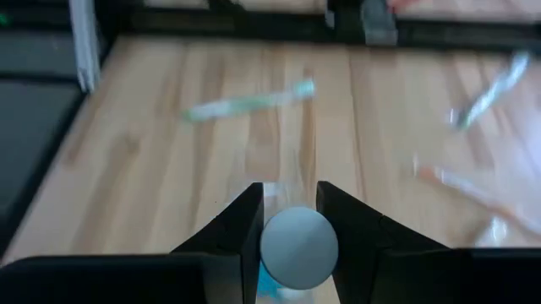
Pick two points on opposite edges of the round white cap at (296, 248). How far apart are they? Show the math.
Physical span ≈ 2.2 cm
Edges: (260, 248), (338, 248)
Span in pixels = 338 - 260 = 78 px
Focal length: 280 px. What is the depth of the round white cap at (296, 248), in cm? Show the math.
Distance from the camera = focal length × physical span / span in pixels = 280 × 2.2 / 78 = 7.9 cm
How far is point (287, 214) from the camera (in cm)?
8.1
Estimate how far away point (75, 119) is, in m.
0.365
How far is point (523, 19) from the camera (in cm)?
45.1
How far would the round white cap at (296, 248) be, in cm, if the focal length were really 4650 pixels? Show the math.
Distance from the camera = focal length × physical span / span in pixels = 4650 × 2.2 / 78 = 131.2 cm
